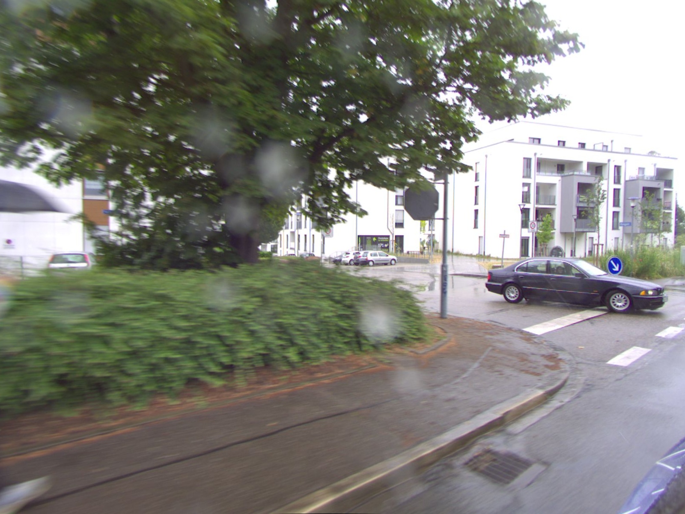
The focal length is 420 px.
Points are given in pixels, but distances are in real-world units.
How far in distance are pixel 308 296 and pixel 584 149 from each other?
59.5 meters

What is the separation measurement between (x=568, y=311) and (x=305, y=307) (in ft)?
29.1

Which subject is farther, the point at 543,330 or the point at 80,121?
the point at 543,330

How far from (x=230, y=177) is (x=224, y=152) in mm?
628

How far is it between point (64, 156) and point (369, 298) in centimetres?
648

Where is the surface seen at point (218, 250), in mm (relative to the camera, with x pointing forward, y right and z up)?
(7402, -2196, 115)

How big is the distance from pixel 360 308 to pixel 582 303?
10.00m

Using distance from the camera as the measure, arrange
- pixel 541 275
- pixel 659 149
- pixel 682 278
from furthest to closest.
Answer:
1. pixel 659 149
2. pixel 682 278
3. pixel 541 275

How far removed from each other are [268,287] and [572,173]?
56.4 metres

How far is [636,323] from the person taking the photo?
9.38 meters

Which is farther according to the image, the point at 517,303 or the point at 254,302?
the point at 517,303

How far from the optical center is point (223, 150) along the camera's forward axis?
285 inches

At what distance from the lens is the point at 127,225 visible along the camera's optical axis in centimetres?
798

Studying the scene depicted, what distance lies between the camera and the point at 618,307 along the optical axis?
11.3 m

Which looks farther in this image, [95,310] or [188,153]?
[188,153]

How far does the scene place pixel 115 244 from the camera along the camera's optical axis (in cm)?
816

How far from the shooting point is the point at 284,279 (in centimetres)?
542

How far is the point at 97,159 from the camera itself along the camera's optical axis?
790cm

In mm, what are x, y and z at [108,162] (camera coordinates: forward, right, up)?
(7869, -4416, 1720)

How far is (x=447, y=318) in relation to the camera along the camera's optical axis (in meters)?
9.54

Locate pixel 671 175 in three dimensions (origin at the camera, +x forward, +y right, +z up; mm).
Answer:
(61365, 46355, 11073)

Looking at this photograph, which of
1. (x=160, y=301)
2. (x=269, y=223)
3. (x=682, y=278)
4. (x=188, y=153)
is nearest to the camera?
(x=160, y=301)

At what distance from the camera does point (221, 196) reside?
732 cm
